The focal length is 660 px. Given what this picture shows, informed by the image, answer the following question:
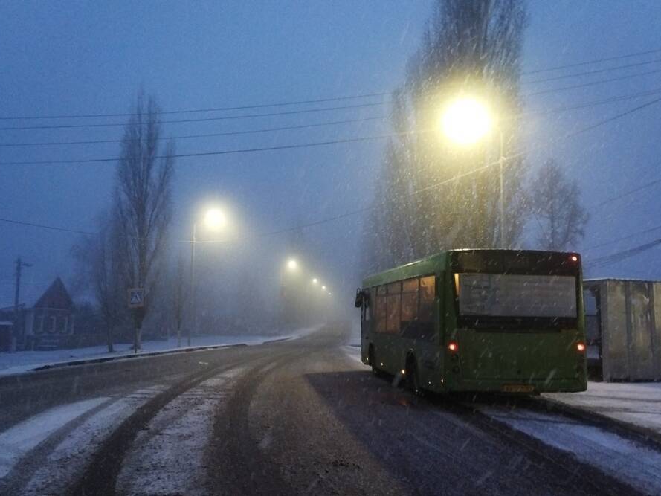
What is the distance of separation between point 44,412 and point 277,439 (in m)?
4.62

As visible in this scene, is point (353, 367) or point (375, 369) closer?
point (375, 369)

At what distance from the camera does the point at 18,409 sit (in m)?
11.2

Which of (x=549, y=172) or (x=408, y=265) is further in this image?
(x=549, y=172)

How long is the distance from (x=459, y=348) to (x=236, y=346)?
109ft

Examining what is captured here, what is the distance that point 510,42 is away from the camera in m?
27.2

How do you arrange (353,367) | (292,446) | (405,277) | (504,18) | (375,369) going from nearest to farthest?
(292,446) < (405,277) < (375,369) < (353,367) < (504,18)

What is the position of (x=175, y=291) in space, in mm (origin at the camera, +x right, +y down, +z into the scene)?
(-15434, 4307, 65981)

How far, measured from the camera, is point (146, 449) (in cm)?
773

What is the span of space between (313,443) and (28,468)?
3.22 m

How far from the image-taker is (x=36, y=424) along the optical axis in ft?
31.1

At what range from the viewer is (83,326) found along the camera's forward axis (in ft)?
223

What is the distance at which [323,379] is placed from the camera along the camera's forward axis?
1708 centimetres

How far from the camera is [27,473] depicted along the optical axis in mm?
6526

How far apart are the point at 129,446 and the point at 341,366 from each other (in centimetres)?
1509

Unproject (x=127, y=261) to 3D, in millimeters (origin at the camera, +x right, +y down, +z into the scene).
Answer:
(-11498, 760, 37423)

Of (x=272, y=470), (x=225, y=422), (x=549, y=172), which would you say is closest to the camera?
(x=272, y=470)

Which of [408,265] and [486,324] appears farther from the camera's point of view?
[408,265]

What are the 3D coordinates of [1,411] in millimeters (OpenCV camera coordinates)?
(-5476, 2720, 10964)

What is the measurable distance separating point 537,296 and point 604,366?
5601 millimetres

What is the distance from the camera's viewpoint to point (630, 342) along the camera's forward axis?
52.1 ft

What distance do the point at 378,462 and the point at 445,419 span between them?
361 centimetres

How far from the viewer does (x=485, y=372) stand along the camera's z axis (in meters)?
11.3
